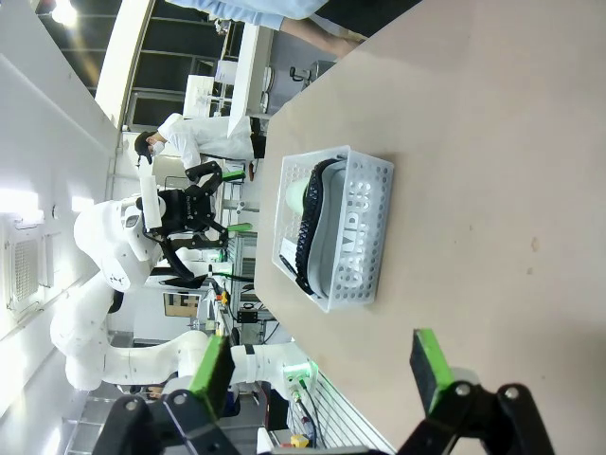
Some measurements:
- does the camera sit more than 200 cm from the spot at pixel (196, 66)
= Yes.
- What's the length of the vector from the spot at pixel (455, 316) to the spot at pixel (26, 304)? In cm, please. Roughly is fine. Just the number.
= 319
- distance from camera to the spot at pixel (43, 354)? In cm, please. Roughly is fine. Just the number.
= 239
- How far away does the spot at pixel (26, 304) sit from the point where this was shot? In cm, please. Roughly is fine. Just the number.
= 220
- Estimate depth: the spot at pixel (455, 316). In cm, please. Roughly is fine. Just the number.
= 32
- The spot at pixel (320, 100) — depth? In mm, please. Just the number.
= 693
